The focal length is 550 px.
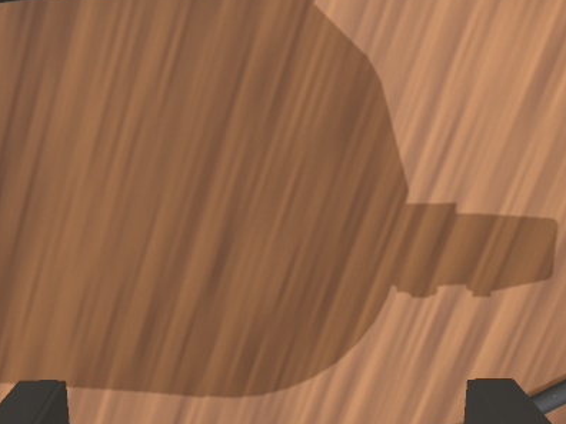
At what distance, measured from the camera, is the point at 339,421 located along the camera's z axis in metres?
0.166

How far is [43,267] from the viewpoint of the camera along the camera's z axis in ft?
0.491

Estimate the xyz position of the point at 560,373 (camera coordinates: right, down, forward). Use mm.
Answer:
(80, 46, 165)

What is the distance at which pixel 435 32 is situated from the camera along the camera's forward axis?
0.449ft

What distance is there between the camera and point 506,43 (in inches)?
5.45

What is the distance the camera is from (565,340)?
16.2 centimetres

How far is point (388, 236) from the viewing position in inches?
5.96

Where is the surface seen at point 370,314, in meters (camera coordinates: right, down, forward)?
(0.025, 0.028, 0.158)

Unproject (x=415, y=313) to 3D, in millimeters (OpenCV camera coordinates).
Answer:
(37, 28, 158)

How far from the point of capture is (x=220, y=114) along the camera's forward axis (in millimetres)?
140

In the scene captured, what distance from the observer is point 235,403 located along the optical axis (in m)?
0.163

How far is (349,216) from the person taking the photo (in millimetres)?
149
